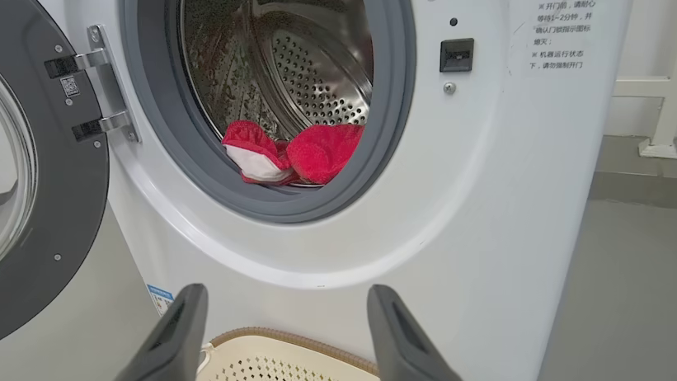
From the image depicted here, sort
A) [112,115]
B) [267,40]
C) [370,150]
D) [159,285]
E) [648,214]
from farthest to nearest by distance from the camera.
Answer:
[648,214] > [267,40] > [159,285] > [112,115] > [370,150]

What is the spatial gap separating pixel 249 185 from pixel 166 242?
0.551ft

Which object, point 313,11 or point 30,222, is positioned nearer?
point 30,222

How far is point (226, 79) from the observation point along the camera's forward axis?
2.475 feet

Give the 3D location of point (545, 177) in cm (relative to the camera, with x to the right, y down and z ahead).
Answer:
(14.3, -0.7, 31.3)

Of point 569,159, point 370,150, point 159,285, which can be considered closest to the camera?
point 569,159

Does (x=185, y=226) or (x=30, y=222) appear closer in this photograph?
(x=30, y=222)

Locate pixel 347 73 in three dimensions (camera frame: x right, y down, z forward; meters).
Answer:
(0.011, -0.200, 0.764)

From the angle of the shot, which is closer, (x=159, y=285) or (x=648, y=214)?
(x=159, y=285)

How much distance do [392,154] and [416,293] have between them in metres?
0.136

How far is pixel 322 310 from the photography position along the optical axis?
477 millimetres

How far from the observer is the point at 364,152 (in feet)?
1.267

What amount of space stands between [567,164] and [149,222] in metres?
0.509

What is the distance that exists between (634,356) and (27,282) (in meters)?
0.861

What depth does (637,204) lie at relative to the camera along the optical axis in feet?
3.462

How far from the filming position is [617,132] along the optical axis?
122.5 cm

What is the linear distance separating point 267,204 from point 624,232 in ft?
2.755

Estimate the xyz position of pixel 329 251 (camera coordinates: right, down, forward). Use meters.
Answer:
(-0.010, 0.069, 0.456)

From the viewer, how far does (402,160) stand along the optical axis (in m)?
0.376

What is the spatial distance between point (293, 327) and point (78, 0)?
18.45 inches

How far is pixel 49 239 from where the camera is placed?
17.54 inches

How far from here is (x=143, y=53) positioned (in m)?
0.468

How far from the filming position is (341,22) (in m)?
0.740
